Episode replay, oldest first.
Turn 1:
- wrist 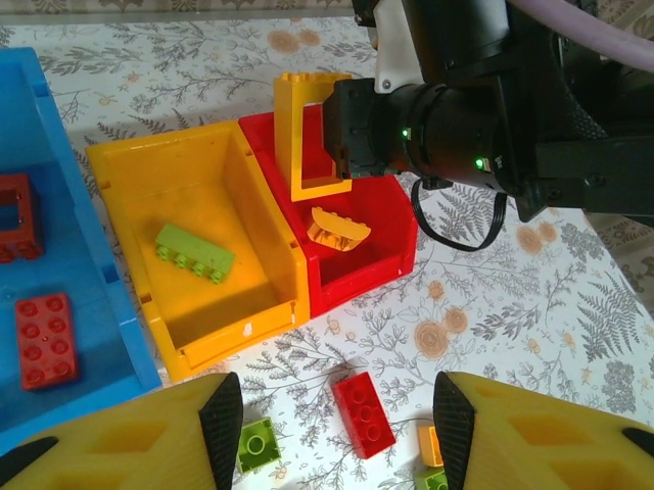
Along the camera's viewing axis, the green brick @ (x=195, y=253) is 33.0 centimetres out.
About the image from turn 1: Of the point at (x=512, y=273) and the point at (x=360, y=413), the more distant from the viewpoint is the point at (x=512, y=273).
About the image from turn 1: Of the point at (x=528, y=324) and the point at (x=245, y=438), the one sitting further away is the point at (x=528, y=324).
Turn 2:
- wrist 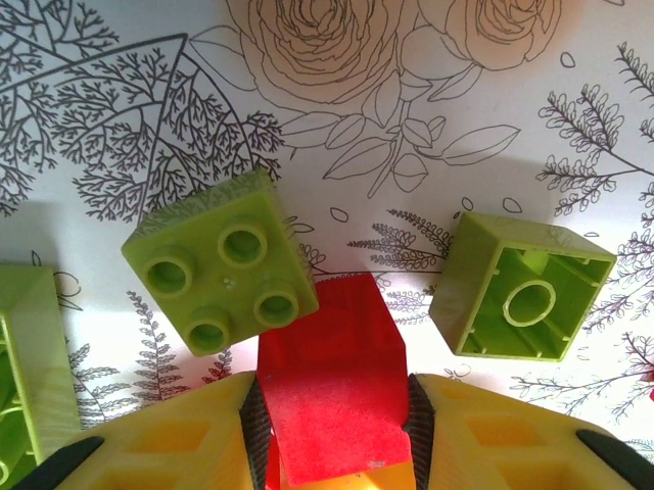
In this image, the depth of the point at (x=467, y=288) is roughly 9.6 centimetres.
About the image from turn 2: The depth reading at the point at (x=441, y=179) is 10.2 centimetres.
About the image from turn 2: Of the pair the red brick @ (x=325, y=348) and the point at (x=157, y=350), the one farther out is the point at (x=157, y=350).
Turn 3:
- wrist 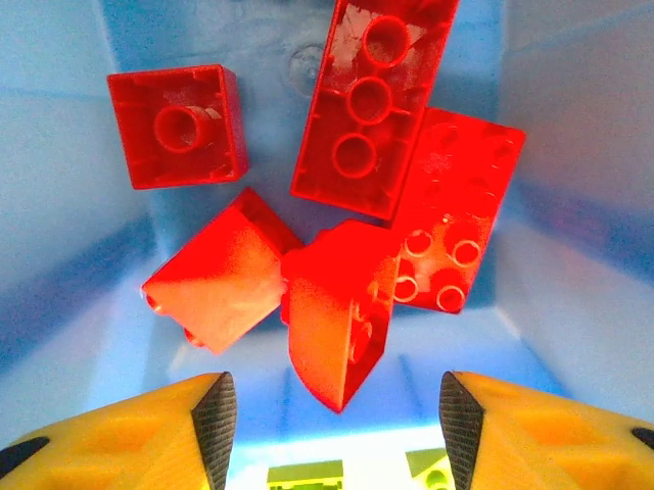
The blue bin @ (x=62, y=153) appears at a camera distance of 9.9 centimetres.
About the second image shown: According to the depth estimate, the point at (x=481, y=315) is 10.1 centimetres from the camera.
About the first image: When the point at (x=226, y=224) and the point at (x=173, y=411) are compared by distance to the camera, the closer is the point at (x=173, y=411).
